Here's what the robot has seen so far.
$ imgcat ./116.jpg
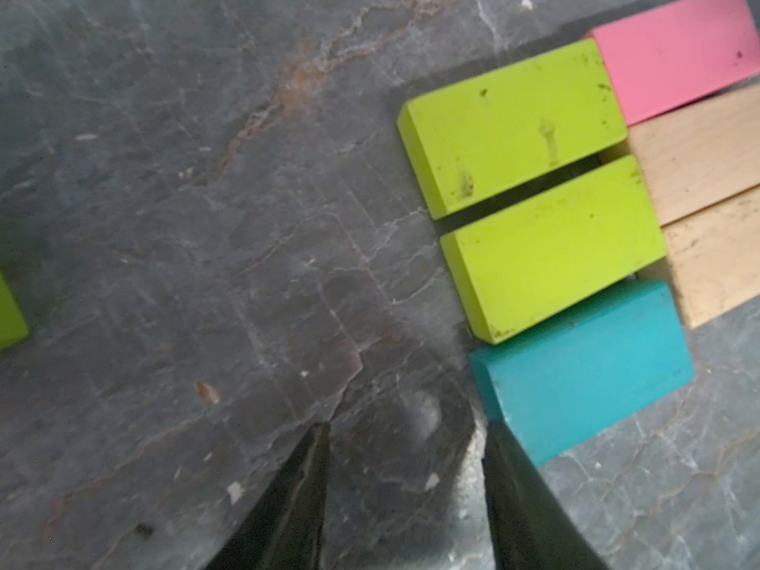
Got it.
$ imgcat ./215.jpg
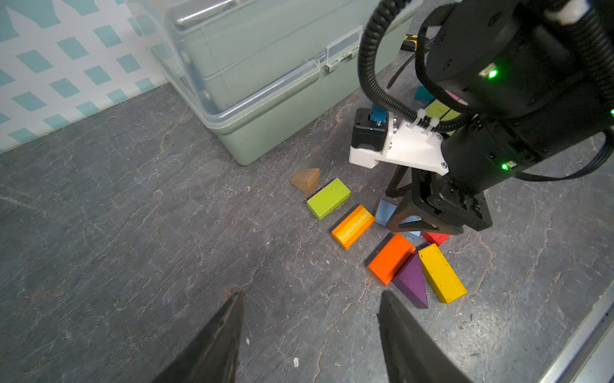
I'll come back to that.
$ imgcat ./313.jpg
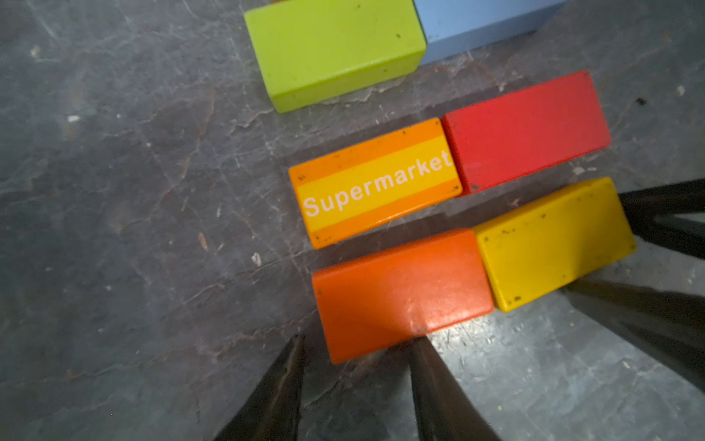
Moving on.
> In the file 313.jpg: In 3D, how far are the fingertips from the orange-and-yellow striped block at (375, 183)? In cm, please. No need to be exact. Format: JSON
{"result_cm": 6}
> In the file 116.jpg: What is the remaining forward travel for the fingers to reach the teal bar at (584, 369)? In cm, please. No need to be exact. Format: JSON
{"result_cm": 1}
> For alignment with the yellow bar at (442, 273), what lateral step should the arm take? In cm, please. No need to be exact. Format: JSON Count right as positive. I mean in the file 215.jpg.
{"right_cm": 16}
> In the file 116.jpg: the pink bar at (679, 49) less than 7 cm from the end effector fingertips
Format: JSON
{"result": false}
